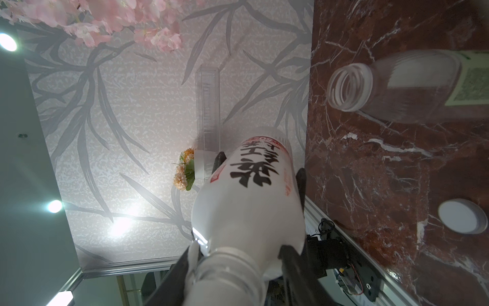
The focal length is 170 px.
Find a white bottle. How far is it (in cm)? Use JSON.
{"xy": [247, 213], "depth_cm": 8.7}
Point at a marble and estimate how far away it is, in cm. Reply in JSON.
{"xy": [384, 170], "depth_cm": 33.4}
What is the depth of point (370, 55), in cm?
34.9
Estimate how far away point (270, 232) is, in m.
0.087
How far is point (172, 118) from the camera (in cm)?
63.8
